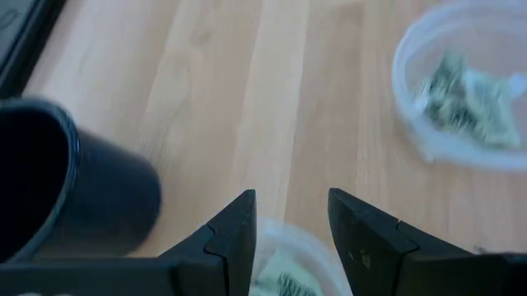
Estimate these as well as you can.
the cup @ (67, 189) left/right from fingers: 10.7 cm to the left
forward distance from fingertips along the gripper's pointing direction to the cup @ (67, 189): 1.8 cm
